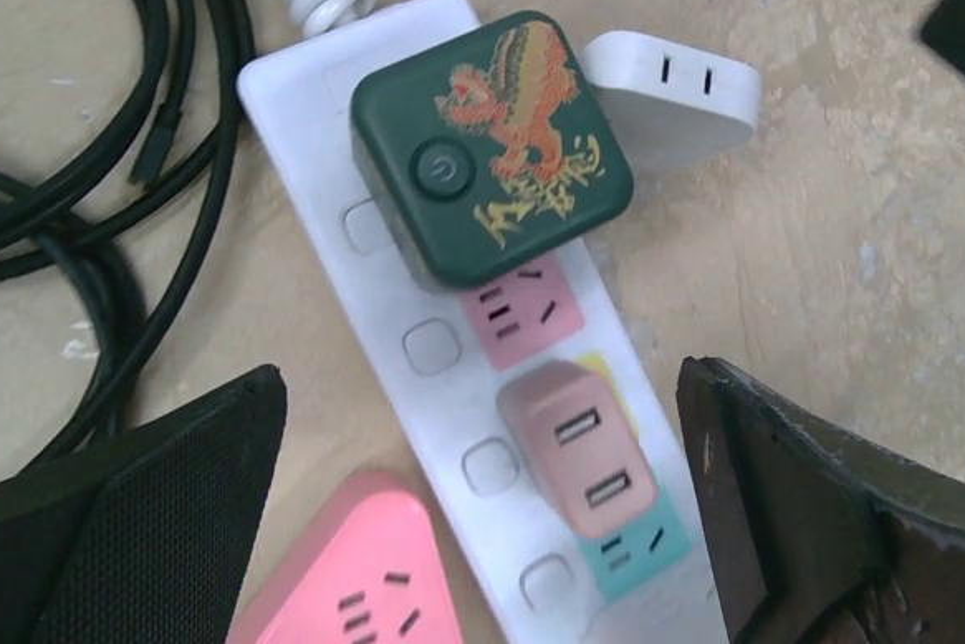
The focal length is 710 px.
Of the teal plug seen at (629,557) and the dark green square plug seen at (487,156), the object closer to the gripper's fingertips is the dark green square plug.
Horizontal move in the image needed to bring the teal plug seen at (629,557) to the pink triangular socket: left.
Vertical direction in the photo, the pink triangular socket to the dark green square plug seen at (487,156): up.
